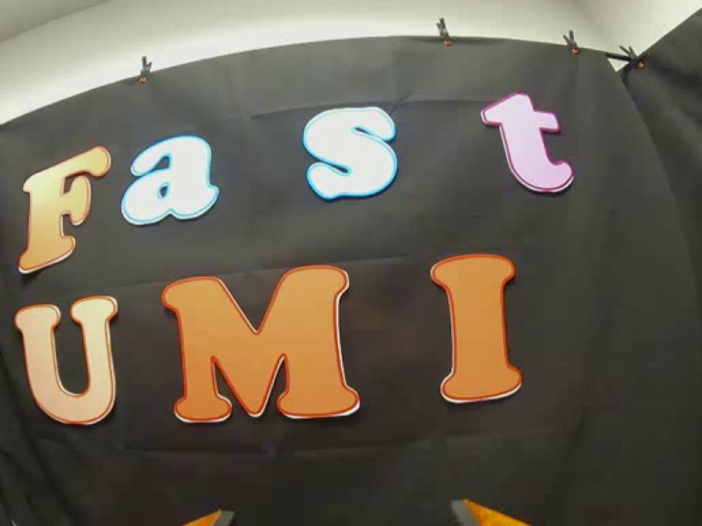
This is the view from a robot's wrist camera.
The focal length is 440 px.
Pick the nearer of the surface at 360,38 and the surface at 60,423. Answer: The surface at 60,423, I think.
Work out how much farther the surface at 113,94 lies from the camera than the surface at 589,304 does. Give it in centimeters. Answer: Roughly 22.8 centimeters.
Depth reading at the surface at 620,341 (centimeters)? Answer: That's 78.1 centimeters.
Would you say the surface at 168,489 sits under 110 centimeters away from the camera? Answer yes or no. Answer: Yes
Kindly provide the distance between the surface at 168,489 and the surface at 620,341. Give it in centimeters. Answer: About 104.3 centimeters, straight-line.
